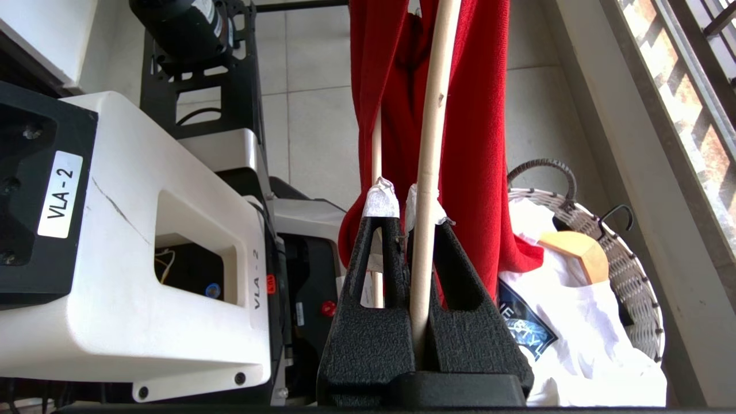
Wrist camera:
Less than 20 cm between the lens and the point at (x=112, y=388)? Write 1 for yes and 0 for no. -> 0
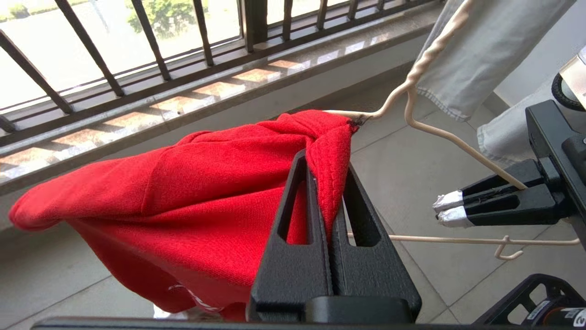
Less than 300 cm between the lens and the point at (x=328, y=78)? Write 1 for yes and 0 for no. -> 1
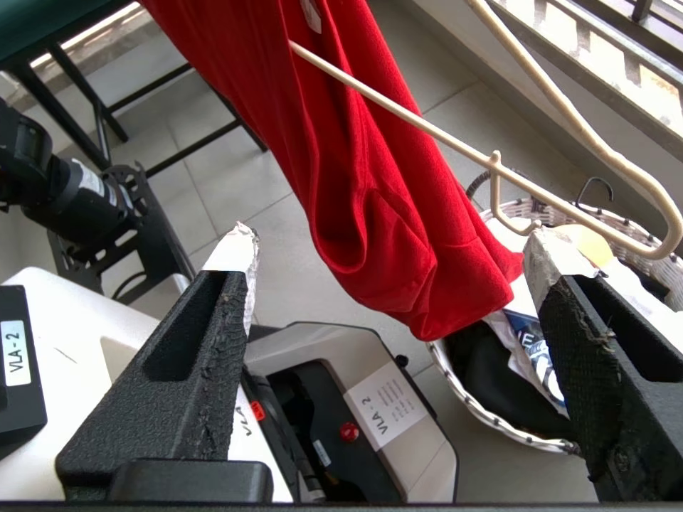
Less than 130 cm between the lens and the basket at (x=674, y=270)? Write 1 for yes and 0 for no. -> 1
